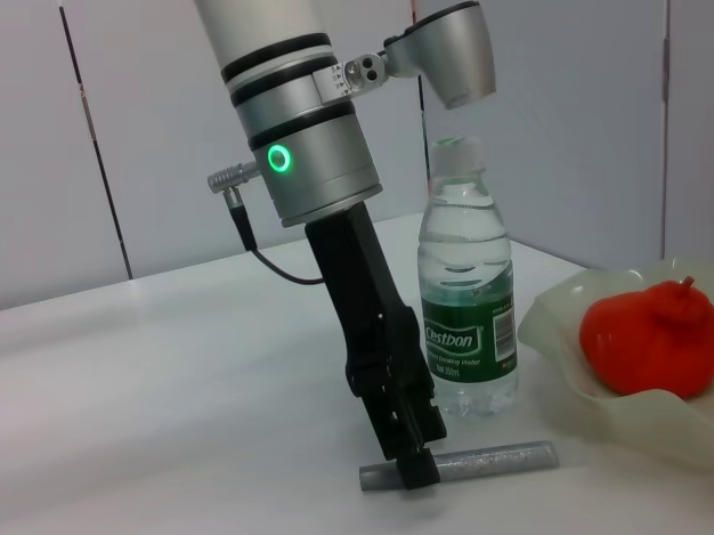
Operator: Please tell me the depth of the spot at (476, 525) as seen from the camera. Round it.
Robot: 36 centimetres
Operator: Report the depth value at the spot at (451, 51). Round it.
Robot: 31 centimetres
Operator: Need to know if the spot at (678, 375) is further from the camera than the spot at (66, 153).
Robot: No
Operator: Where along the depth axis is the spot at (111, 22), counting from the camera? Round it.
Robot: 76 centimetres
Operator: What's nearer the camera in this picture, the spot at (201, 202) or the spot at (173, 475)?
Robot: The spot at (173, 475)
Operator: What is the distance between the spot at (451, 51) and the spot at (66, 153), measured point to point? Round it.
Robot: 60 centimetres
